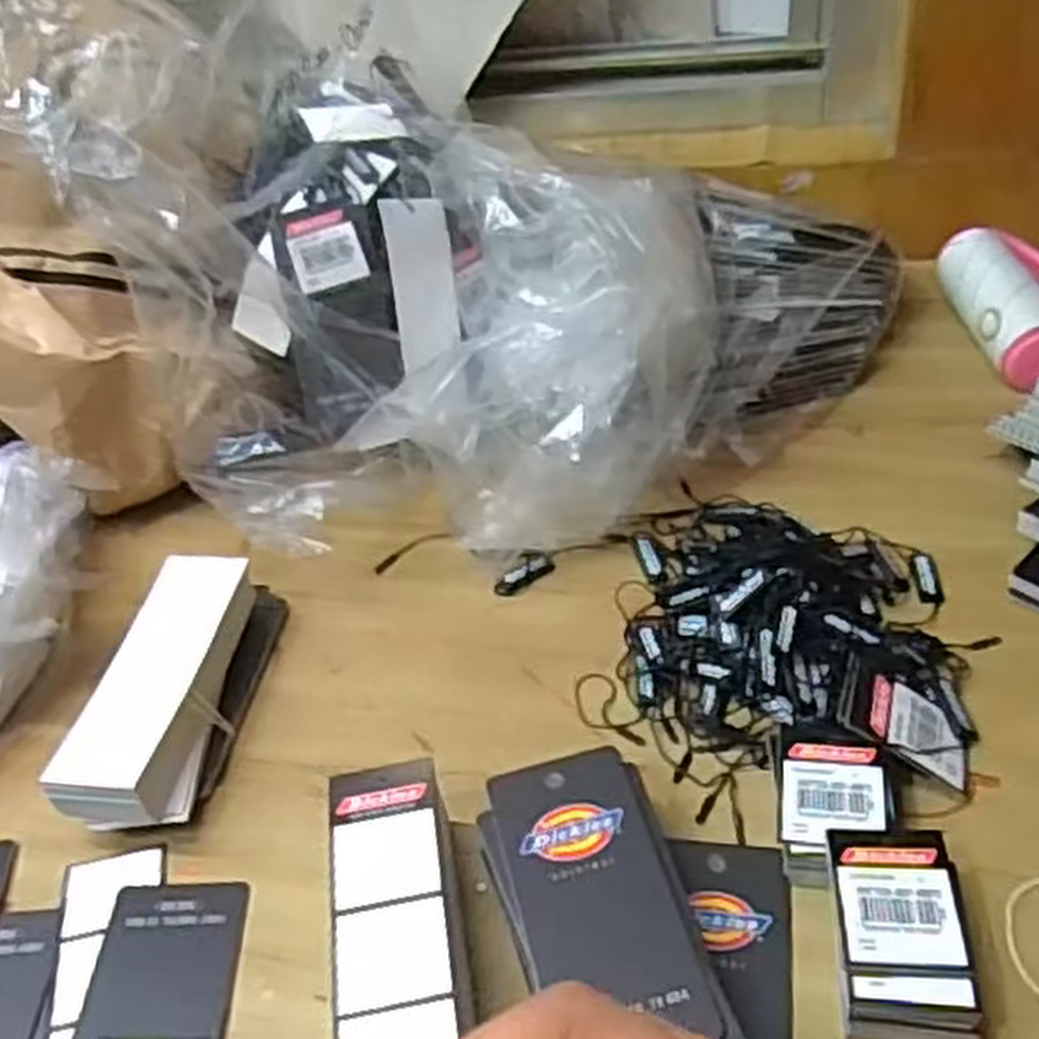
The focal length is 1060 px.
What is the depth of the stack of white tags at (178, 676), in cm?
44.3
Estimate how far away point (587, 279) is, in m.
0.457
